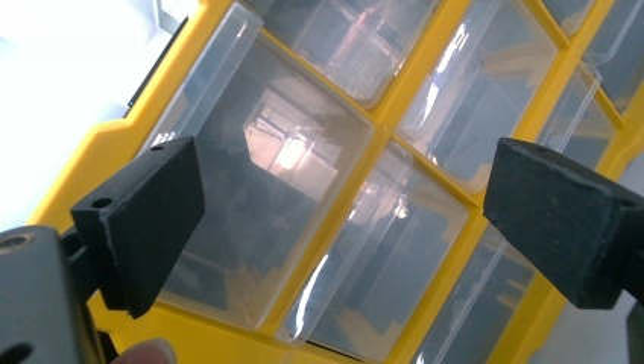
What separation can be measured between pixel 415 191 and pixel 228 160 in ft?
0.345

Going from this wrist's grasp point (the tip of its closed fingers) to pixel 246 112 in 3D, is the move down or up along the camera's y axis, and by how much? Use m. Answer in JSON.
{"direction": "up", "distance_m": 0.026}

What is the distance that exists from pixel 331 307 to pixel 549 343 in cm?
18.2

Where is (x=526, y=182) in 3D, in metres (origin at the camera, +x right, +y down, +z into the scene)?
(0.051, 0.000, 0.083)

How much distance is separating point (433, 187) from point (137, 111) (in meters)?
0.155

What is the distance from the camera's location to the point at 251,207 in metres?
0.152

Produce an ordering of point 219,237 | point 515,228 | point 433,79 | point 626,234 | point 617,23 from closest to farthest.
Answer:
point 626,234
point 515,228
point 219,237
point 433,79
point 617,23

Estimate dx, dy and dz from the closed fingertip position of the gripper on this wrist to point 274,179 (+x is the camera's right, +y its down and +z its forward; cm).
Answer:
(-2.7, 0.3, 4.6)

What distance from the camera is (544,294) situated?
0.786 feet

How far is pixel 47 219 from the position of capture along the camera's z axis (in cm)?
11.4

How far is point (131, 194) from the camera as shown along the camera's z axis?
0.069 m

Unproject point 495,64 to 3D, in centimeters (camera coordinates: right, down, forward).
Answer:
(10.4, -7.1, 19.6)

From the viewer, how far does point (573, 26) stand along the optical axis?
0.697 feet

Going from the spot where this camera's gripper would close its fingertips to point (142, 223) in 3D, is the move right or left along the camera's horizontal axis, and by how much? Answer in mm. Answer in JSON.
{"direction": "left", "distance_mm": 44}

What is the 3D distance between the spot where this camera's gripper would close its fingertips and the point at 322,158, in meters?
0.054

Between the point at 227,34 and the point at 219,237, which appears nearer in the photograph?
the point at 227,34

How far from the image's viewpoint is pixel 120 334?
117 millimetres

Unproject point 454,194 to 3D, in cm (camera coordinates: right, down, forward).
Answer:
(8.1, 0.8, 20.0)

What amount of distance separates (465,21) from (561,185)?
139 mm

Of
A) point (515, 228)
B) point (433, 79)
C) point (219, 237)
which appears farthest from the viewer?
point (433, 79)

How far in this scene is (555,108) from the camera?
0.214 metres

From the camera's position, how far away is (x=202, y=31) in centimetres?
12.4

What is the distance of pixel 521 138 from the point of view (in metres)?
0.211

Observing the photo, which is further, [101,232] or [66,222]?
[66,222]

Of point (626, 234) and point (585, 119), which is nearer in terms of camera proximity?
point (626, 234)

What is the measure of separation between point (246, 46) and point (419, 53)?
94 millimetres
